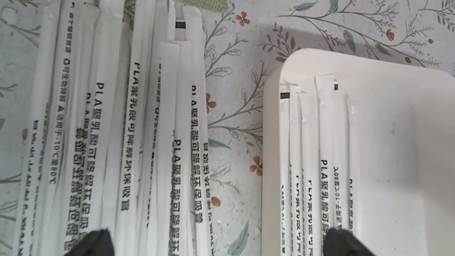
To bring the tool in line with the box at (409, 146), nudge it right.
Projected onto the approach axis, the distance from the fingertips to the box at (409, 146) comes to 138 mm.
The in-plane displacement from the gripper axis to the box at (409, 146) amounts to 173 mm to the right and 65 mm down.
